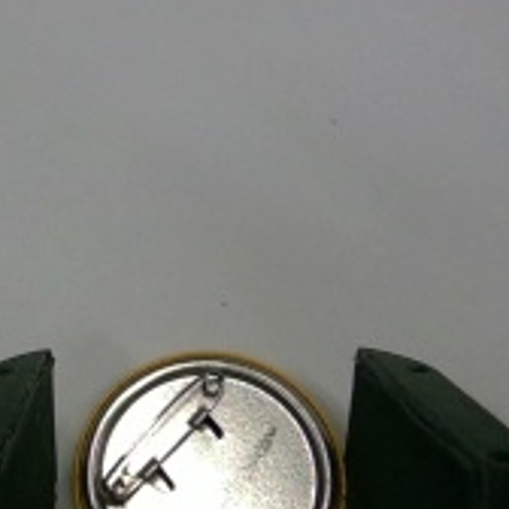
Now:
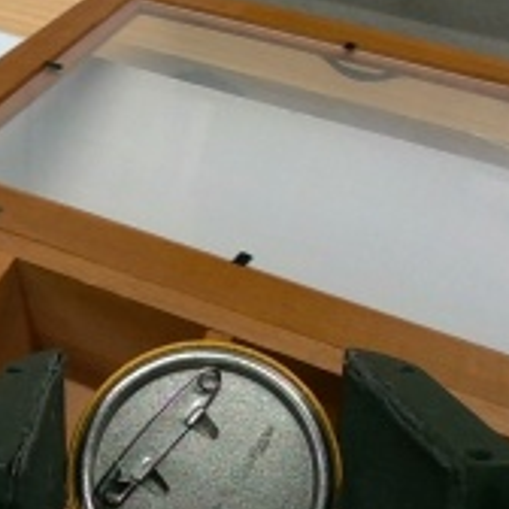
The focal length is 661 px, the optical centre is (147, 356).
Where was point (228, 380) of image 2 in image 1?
moved
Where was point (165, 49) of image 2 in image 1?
out of view
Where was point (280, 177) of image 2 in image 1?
out of view
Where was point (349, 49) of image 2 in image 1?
out of view
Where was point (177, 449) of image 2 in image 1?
moved
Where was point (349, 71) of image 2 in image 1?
out of view
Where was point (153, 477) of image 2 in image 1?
moved
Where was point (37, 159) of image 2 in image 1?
out of view
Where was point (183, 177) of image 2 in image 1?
out of view
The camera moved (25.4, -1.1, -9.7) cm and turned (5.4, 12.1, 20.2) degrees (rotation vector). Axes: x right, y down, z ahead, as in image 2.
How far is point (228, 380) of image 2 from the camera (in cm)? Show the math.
Same point in image 1: it moved, so can't triangulate
Depth ≈ 9.3 cm
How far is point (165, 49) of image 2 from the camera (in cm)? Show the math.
Same point in image 1: out of view, so can't triangulate
Depth ≈ 29.7 cm
